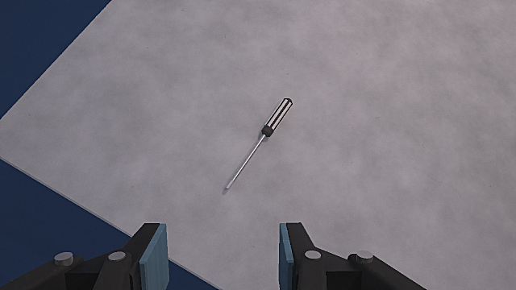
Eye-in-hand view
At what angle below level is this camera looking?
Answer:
70 deg
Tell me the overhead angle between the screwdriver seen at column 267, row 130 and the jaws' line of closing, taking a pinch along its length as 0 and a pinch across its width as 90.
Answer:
57 deg
